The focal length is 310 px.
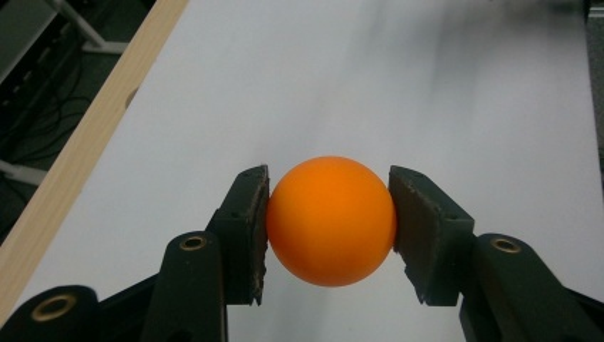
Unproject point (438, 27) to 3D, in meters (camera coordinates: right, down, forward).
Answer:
(0.155, -0.161, 0.346)

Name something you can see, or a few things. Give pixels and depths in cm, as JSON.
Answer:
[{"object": "orange ball", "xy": [331, 221], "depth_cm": 7.2}]

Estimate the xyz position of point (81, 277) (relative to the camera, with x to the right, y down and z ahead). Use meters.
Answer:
(-0.222, 0.108, 0.310)

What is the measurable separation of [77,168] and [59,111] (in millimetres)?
1376

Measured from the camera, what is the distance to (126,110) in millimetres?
427

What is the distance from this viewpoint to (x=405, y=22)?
0.36 m

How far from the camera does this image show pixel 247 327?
0.26 metres

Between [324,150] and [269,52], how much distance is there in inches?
6.43

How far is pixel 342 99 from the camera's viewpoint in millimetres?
333

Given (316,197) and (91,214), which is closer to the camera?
(316,197)

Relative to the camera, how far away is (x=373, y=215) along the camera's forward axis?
0.07 m

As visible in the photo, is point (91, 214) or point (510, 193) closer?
point (510, 193)

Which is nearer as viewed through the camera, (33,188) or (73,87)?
(33,188)

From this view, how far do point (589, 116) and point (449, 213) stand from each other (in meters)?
0.31

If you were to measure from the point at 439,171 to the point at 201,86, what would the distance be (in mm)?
295

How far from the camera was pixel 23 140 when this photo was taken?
4.634 ft

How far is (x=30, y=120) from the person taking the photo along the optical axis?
1468 millimetres

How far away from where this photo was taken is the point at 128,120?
393 mm
